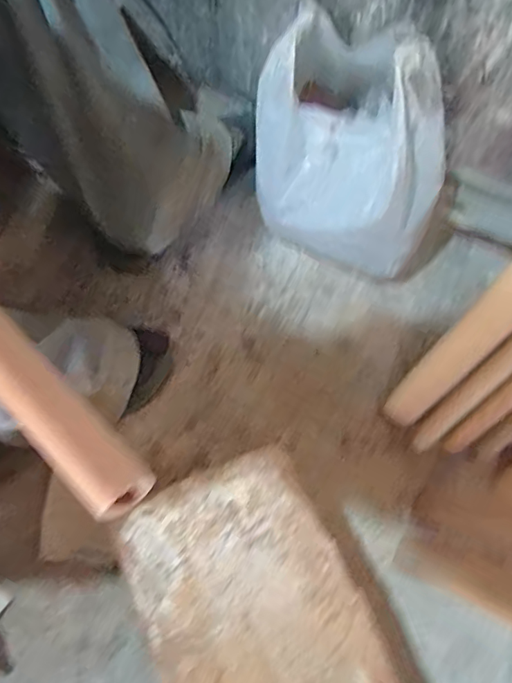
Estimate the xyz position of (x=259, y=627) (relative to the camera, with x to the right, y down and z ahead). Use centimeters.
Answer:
(0.2, 23.7, 40.4)

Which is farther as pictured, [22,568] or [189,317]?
[189,317]

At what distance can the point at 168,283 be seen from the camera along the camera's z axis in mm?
586

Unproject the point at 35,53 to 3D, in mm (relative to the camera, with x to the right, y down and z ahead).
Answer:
(-198, -256, 453)

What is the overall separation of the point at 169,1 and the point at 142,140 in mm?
174

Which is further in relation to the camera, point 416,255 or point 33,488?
point 416,255

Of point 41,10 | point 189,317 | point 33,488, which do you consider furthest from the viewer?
point 189,317

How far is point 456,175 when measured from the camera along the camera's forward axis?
0.62 m

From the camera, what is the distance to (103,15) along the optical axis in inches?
19.77

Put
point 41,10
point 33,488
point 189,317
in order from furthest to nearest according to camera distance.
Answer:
point 189,317, point 33,488, point 41,10

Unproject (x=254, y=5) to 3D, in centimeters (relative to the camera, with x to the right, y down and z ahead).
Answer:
(-0.3, -34.6, 54.4)

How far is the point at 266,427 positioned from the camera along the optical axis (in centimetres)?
54.3

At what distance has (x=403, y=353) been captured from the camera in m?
0.57

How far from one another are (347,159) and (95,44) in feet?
0.90

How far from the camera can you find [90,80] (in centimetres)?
49.0

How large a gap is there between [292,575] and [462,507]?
0.550ft

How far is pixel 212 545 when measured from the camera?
1.379 feet

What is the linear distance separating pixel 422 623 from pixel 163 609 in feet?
0.87

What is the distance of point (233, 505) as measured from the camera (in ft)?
1.42

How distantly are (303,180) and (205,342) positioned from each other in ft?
0.66

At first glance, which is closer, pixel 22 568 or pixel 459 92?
pixel 22 568

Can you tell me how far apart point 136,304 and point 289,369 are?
191 millimetres

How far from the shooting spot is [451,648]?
0.48 m
